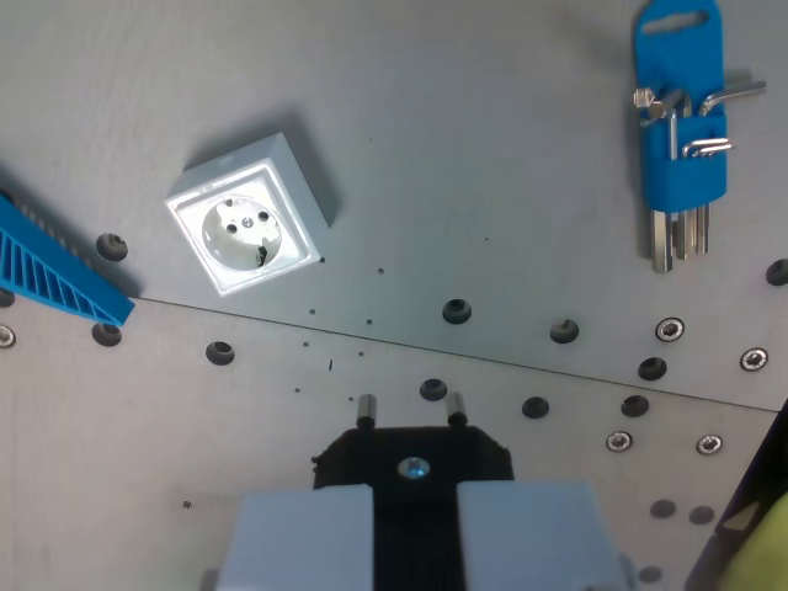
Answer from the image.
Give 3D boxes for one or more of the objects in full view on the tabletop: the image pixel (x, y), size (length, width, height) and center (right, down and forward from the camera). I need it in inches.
- white power socket: [250, 216]; [2.5, 2.4, 2.0]; [-3.0, -1.8, 16.1] in

